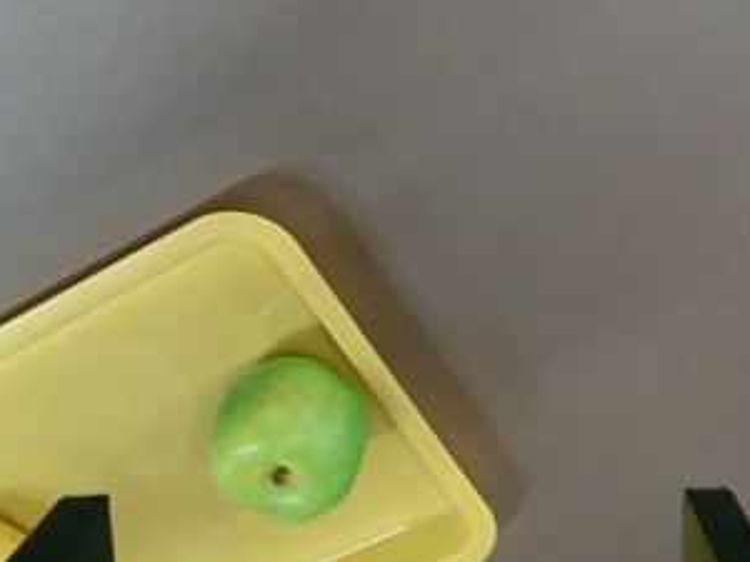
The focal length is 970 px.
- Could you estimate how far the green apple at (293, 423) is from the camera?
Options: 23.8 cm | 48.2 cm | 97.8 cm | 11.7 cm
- 48.2 cm
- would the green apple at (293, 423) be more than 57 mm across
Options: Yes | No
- Yes
